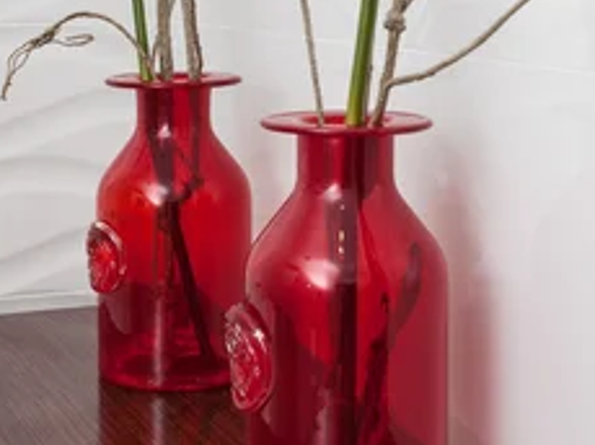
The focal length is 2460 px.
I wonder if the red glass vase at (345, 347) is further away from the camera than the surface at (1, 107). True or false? False
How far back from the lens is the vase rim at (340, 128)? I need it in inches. 61.5 in
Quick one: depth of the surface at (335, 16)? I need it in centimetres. 189.2 cm
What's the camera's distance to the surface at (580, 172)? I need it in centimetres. 155.2 cm
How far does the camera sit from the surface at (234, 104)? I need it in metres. 2.146 m
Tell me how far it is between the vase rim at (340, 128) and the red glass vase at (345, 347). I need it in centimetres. 14.0 cm
